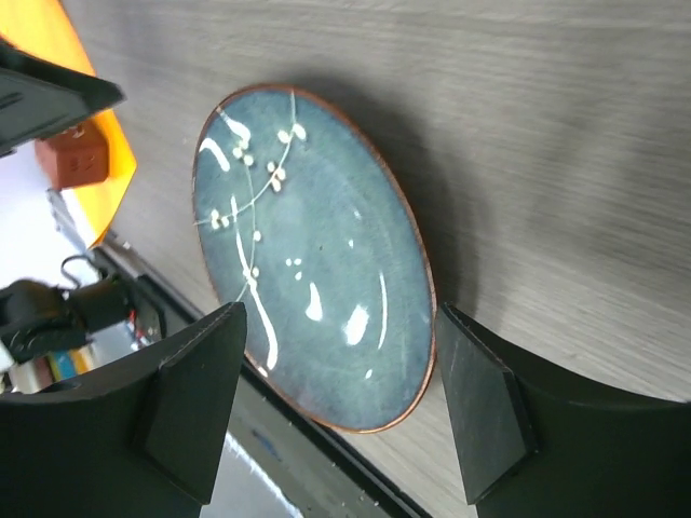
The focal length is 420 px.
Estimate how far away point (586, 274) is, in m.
0.162
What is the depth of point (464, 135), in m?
0.177
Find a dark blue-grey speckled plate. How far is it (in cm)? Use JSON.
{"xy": [310, 240], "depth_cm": 27.0}
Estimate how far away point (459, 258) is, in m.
0.199
